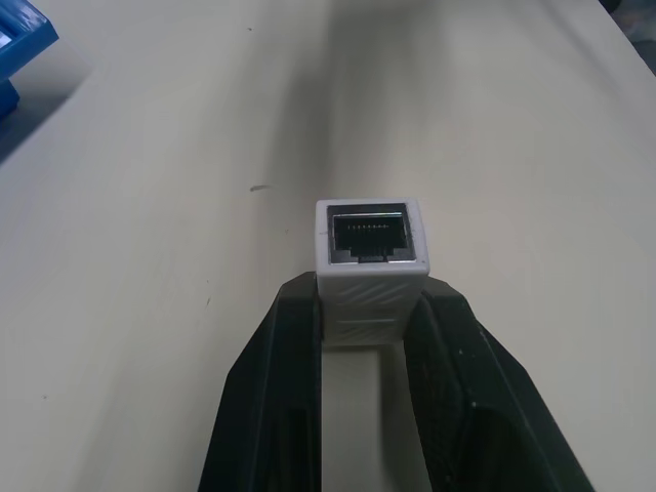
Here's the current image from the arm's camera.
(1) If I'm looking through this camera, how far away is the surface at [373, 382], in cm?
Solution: 9.5 centimeters.
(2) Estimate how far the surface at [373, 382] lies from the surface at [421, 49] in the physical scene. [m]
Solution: 0.171 meters.
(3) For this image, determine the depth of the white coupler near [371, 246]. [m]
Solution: 0.079 meters.
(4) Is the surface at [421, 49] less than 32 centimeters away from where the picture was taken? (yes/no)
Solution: Yes.
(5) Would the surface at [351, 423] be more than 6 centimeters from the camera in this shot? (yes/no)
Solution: Yes.
